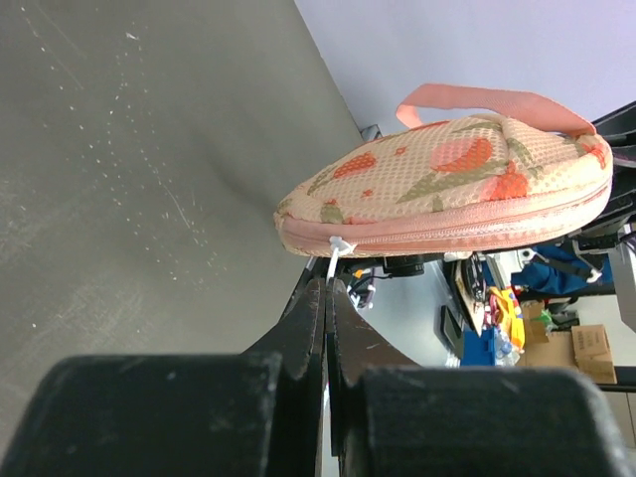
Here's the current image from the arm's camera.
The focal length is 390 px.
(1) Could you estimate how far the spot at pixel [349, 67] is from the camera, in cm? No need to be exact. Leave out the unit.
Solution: 68
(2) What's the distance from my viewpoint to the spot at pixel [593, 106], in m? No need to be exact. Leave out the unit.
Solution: 0.61
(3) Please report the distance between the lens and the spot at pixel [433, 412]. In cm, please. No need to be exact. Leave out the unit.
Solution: 3
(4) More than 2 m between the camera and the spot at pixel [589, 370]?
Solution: yes
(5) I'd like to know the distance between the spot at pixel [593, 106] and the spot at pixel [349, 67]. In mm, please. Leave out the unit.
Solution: 404
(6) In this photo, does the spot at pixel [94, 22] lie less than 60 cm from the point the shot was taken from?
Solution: yes
